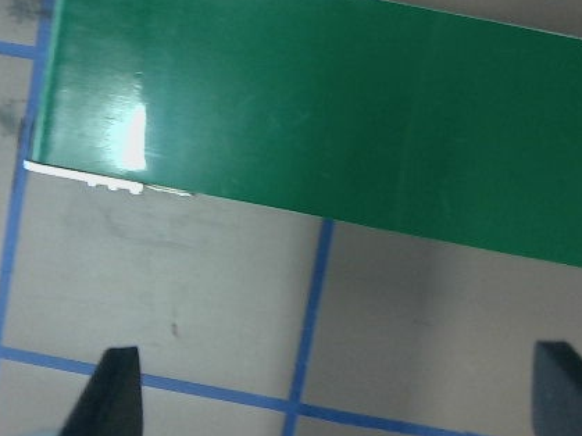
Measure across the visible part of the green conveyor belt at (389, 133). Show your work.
Real size ≈ 14.6 cm
Opposite edges: (373, 225), (412, 7)
Apparent size = √((412 − 373)² + (225 − 7)²) = 221 px
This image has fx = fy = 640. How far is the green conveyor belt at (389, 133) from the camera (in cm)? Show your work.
Depth = focal length × real size ÷ apparent size = 640 × 14.6 ÷ 221 = 42.3 cm
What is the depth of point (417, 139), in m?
0.43
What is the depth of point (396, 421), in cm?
51.1
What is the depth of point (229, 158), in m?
0.43
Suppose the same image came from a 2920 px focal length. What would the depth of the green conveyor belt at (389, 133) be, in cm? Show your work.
Depth = focal length × real size ÷ apparent size = 2920 × 14.6 ÷ 221 = 192.9 cm
